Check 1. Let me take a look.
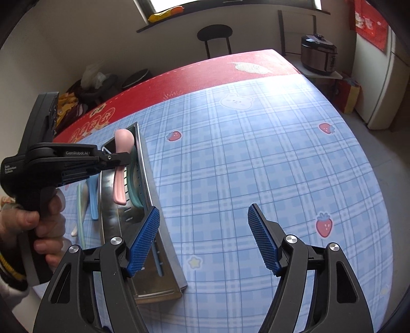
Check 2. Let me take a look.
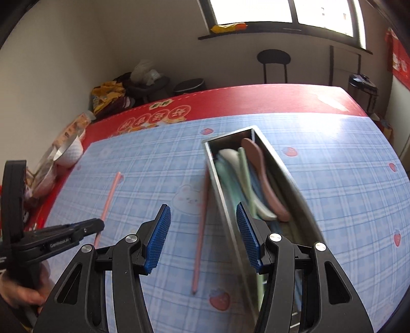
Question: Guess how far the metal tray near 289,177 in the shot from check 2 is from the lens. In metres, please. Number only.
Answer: 0.172

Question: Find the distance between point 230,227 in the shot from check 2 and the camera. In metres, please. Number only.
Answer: 0.154

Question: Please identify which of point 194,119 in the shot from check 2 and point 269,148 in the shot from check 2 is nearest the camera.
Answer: point 269,148 in the shot from check 2

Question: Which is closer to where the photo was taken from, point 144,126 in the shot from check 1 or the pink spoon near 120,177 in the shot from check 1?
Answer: pink spoon near 120,177 in the shot from check 1

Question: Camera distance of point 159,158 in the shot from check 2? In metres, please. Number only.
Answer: 0.326

